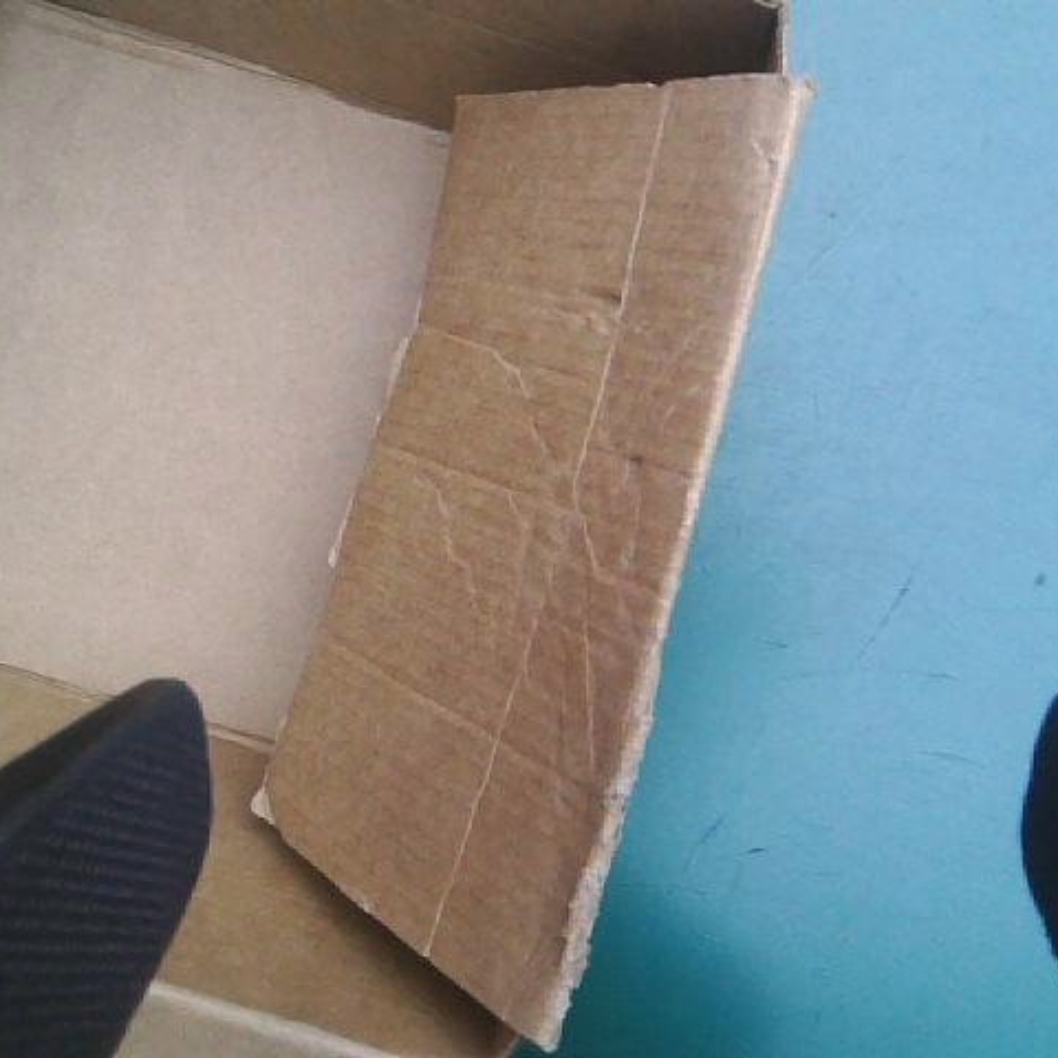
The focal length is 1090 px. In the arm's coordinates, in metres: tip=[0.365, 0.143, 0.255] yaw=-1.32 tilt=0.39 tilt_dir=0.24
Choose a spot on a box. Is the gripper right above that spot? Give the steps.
Box: pixel (210, 252)
Going straight down, the gripper lands at: (607, 613)
Offset right in the picture ≈ -0.106 m
Offset up in the picture ≈ 0.093 m
Picture right, in the arm's axes = (cos(yaw), sin(yaw)) = (cos(-1.32), sin(-1.32)) = (0.248, -0.969)
Picture up, in the arm's axes = (-sin(yaw), cos(yaw)) = (0.969, 0.248)
Move = offset right * picture right + offset up * picture up = -0.106 * (0.248, -0.969) + 0.093 * (0.969, 0.248) = (0.064, 0.126) m
New position = tip + move = (0.365, 0.143) + (0.064, 0.126) = (0.429, 0.269) m
Distance to move = sqrt(0.064^2 + 0.126^2) = 0.141 m
Lined up (within 0.02 m)? 0.141 >= 0.02, so no
